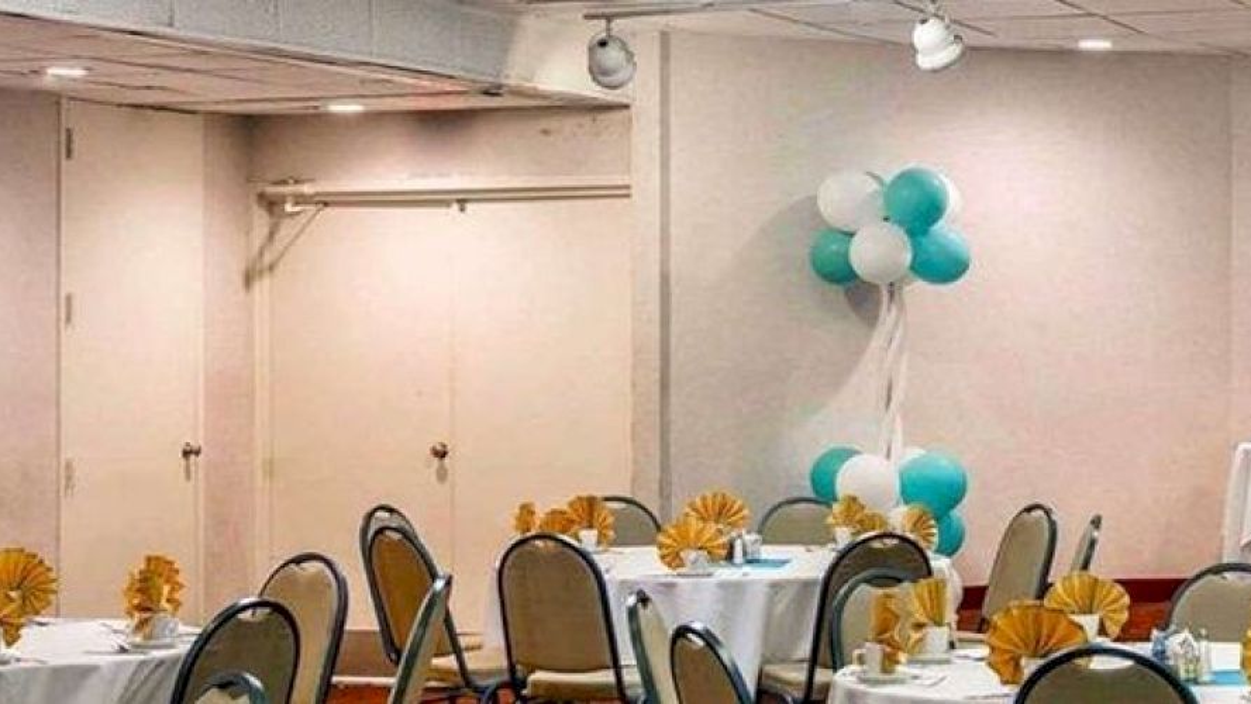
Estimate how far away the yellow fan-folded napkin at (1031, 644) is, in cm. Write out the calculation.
Edge pixels: (986, 665), (1072, 614)
Physical size ≈ 19.4 cm
Size in pixels = sqrt((1072 - 986)^2 + (665 - 614)^2) = 100 px
Focal length ≈ 3340 px
Distance = focal length * physical size / size in pixels = 3340 * 19.4 / 100 = 648.0 cm
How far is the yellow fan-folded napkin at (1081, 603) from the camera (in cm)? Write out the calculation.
Edge pixels: (1056, 579), (1126, 623)
Physical size ≈ 17.5 cm
Size in pixels = sqrt((1126 - 1056)^2 + (623 - 579)^2) = 83 px
Distance = focal length * physical size / size in pixels = 3340 * 17.5 / 83 = 704.2 cm
